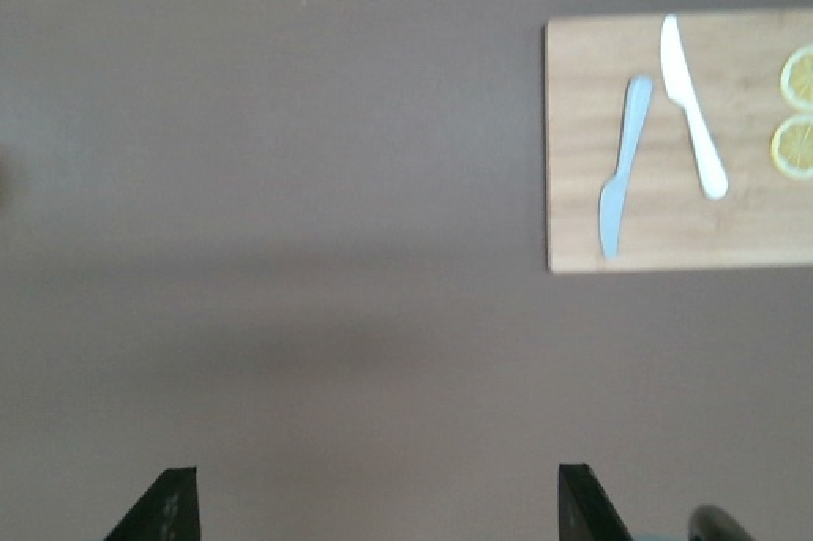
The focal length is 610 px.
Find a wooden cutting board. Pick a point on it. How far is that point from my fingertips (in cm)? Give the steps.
Where the fingertips would meet: at (378, 475), depth: about 16.4 cm
Wooden cutting board: at (722, 227), depth: about 58.7 cm
Forward = object depth - fingertip depth = 58.7 - 16.4 = 42.3 cm
Right of the fingertips: about 30.4 cm
Down from the fingertips: about -8.4 cm
Straight-line distance = sqrt(forward^2 + right^2 + down^2) = sqrt(42.3^2 + 30.4^2 + (-8.4)^2) = 52.8 cm
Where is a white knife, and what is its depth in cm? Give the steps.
Location: (692, 108)
Opposite edges: (663, 26), (716, 199)
Size in the image = sqrt((716 - 663)^2 + (199 - 26)^2) = 181 px
Physical size: about 17.1 cm
Distance = focal length * physical size / size in the image = 610 * 17.1 / 181 = 57.6 cm
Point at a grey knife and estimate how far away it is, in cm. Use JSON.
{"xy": [622, 164], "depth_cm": 57.8}
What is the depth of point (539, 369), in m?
0.616
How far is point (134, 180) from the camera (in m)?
0.600
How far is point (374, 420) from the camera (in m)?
0.625
